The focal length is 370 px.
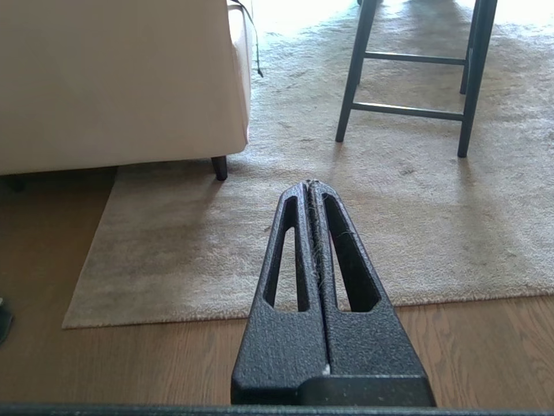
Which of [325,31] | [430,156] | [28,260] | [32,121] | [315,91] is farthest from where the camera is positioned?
[325,31]

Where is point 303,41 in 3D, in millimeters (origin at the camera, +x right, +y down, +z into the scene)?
(119, -746, 1672)

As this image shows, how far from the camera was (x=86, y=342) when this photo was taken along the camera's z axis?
2.645 ft

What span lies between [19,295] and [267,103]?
0.959 meters

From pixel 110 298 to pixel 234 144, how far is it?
0.474 meters

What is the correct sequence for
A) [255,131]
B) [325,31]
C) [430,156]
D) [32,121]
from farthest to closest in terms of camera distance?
[325,31], [255,131], [430,156], [32,121]

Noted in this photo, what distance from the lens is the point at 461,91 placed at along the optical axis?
131.1cm

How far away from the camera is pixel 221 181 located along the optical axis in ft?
3.624

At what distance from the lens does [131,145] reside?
3.052 feet

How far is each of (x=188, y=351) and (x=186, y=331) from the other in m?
0.045

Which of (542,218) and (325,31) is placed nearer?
(542,218)

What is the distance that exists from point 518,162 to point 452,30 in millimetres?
898

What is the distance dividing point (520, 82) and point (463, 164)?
1.771ft

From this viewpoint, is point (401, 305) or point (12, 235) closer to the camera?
point (401, 305)

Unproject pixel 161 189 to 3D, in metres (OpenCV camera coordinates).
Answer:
(-0.342, -0.053, 1.098)

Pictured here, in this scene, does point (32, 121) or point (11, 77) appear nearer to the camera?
point (11, 77)

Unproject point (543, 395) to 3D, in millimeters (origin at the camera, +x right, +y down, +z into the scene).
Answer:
(489, 343, 671)

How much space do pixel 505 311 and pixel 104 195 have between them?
3.562ft

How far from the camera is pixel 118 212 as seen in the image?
1.049 metres

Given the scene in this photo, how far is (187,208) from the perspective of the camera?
104.1 centimetres

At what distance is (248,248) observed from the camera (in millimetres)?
933

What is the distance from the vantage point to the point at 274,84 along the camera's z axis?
57.12 inches

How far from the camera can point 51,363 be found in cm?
78.3
